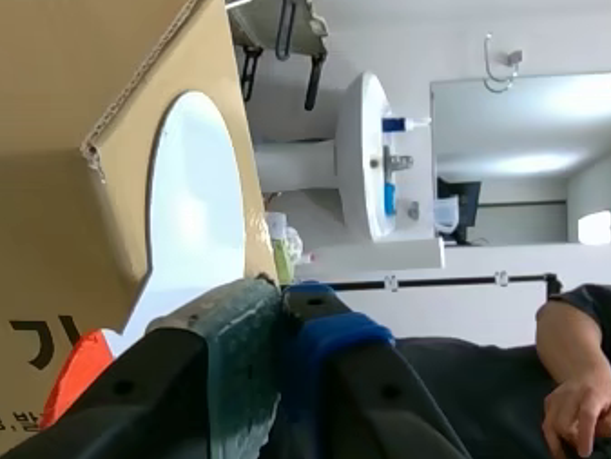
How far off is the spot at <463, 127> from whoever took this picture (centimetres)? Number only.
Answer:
256
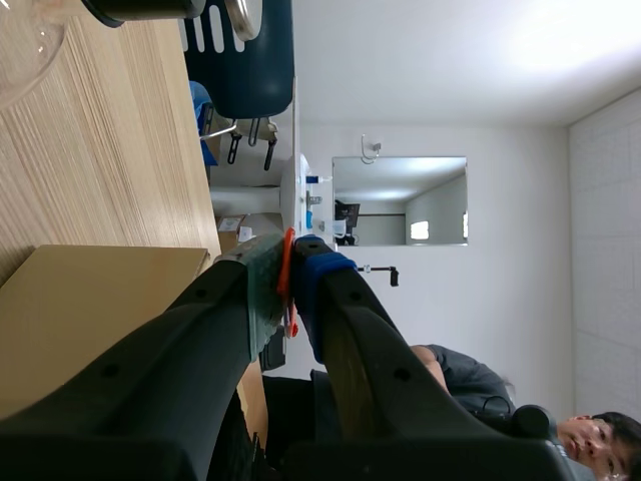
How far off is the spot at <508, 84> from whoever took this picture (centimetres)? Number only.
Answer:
195
